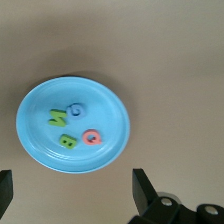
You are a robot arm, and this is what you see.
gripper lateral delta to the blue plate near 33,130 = 86 millimeters left.
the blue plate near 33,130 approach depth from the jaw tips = 216 millimeters.
